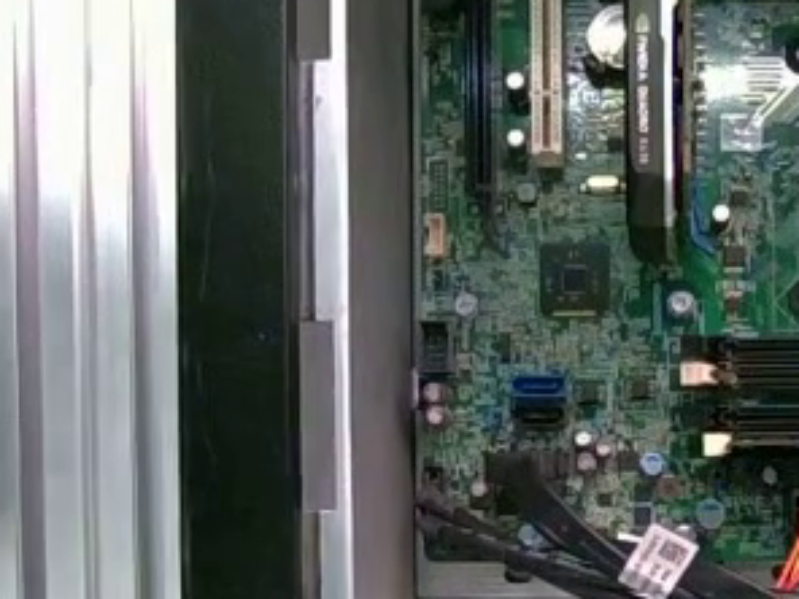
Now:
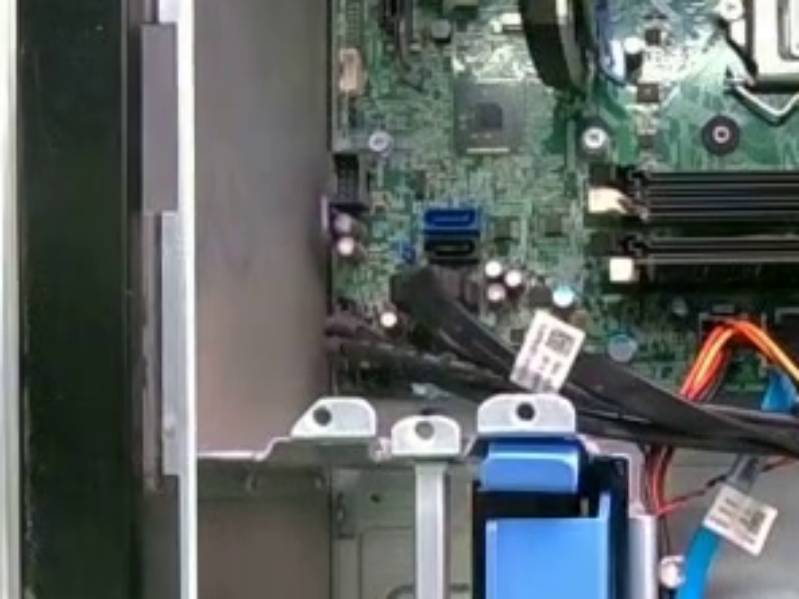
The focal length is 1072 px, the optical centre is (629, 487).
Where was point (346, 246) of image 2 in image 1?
[435, 415]
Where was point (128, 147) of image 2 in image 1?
[291, 455]
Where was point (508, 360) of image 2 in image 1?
[618, 563]
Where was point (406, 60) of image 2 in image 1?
[492, 223]
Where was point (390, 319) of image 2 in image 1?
[480, 489]
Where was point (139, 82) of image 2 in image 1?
[298, 383]
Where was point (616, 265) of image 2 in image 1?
[709, 440]
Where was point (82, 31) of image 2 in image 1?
[244, 339]
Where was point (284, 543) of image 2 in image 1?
out of view
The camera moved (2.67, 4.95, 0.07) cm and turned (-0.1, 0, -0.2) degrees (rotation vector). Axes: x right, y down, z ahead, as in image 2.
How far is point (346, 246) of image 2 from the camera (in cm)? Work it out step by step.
Match in image 1: (435, 415)
Lens distortion: small
Without the rotation = (435, 415) rotated by (0.1, 0, 0.2) degrees = (435, 412)
Parallax in y = 412 - 246 = 166 px
Pixels from centre = 412 - 487 = -75 px
Depth = (focal length * move down - pixels from centre * move ahead) / parallax = (1072 * 4.95 - (-75) * 0.07) / 166 = (5306.4 - (-5.25)) / 166 = 5311.65 / 166 = 32.0 cm
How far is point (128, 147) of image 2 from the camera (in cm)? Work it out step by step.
Match in image 1: (291, 455)
Lens distortion: small
Without the rotation = (291, 455) rotated by (0.1, 0, 0.2) degrees = (291, 452)
Parallax in y = 452 - 147 = 305 px
Pixels from centre = 452 - 487 = -35 px
Depth = (focal length * move down - pixels from centre * move ahead) / parallax = (1072 * 4.95 - (-35) * 0.07) / 305 = (5306.4 - (-2.45)) / 305 = 5308.85 / 305 = 17.4 cm
